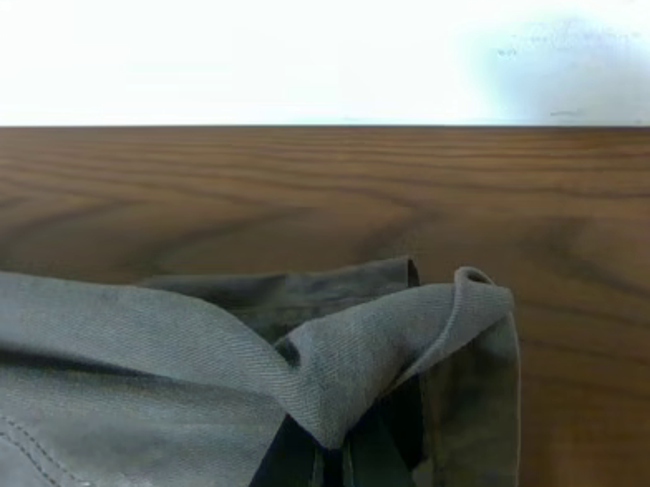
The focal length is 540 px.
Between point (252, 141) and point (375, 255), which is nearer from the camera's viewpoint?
point (375, 255)

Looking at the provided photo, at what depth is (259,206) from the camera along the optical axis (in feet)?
1.068

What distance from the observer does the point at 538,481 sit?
0.735 ft

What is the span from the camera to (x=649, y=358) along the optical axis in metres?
0.239

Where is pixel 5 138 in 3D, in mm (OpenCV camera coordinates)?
(-239, -79, 404)

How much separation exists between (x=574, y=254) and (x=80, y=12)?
0.296 meters

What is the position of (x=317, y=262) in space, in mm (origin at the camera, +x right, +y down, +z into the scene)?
(-4, 10, 298)

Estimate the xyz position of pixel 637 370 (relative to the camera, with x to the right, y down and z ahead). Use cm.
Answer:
(14.0, 5.7, 23.8)

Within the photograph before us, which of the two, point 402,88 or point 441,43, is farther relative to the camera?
point 402,88

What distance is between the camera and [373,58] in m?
0.291

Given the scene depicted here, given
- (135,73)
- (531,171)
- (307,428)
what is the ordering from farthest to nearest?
1. (135,73)
2. (531,171)
3. (307,428)

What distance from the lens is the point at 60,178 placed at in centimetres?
37.1

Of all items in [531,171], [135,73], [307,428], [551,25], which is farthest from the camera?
[135,73]

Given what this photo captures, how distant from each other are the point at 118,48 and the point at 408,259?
0.690ft

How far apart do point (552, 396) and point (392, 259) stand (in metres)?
0.100

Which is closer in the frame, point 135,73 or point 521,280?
point 521,280

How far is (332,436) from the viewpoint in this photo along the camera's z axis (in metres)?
0.078

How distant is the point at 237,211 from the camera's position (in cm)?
32.6

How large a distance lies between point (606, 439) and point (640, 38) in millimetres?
187

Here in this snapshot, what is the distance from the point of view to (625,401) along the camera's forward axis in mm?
233

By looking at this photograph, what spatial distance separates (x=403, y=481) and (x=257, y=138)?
31.0 cm

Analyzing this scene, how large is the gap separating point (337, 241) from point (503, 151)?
0.361 ft

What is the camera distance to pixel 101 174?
1.196ft
